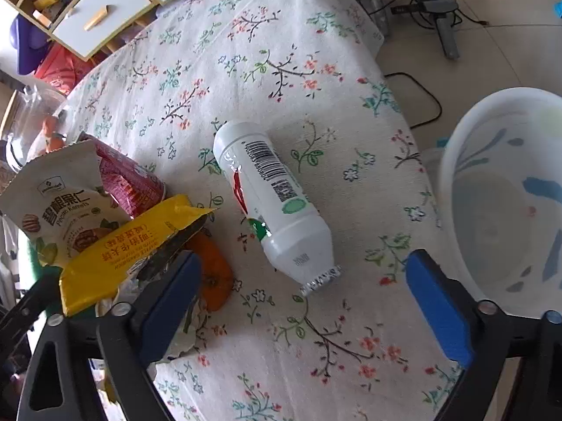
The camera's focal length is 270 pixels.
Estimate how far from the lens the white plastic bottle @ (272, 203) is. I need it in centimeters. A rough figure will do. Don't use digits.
fourteen centimetres

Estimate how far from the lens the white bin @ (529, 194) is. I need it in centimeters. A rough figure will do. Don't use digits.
twenty-six centimetres

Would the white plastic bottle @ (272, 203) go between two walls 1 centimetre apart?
no

